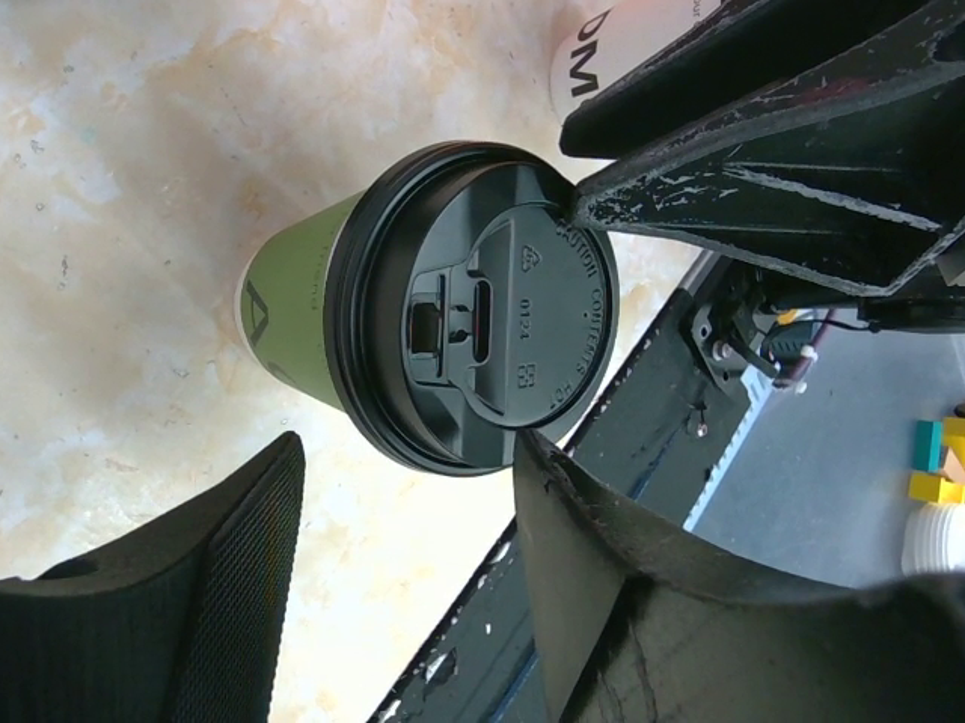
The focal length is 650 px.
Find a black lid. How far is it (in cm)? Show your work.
Pixel: (471, 286)
Edges: (471, 143), (471, 473)
Size in pixels = 473 - 143 = 330 px
True size ≈ 8.4 cm
Depth = focal length * true size / size in pixels = 650 * 8.4 / 330 = 16.5 cm
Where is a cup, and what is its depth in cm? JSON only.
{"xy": [631, 30], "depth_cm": 29.2}
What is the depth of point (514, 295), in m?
0.17
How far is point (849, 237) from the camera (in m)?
0.16
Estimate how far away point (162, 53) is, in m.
0.23
